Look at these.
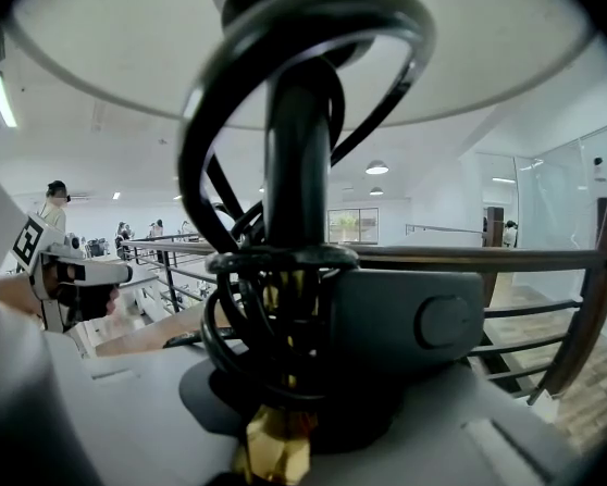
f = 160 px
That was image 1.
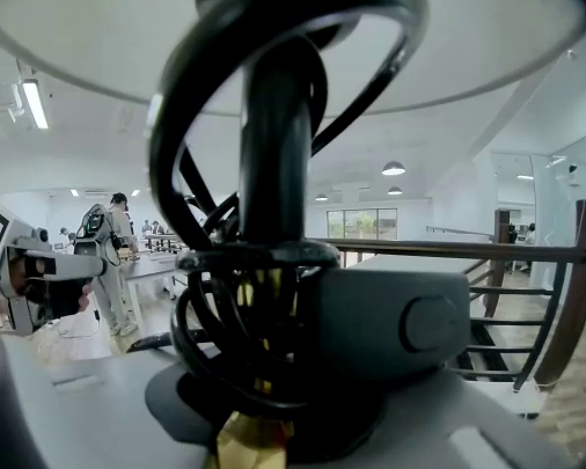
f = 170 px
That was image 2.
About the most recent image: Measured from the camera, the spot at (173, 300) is 223.4 centimeters away.
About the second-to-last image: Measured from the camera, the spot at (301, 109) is 8.3 centimeters away.
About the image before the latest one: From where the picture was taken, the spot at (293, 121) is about 8.5 centimeters away.
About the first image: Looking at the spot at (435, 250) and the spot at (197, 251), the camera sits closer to the spot at (435, 250).
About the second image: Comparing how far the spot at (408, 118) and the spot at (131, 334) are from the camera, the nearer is the spot at (131, 334).
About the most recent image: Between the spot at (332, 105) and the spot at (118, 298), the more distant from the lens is the spot at (332, 105).
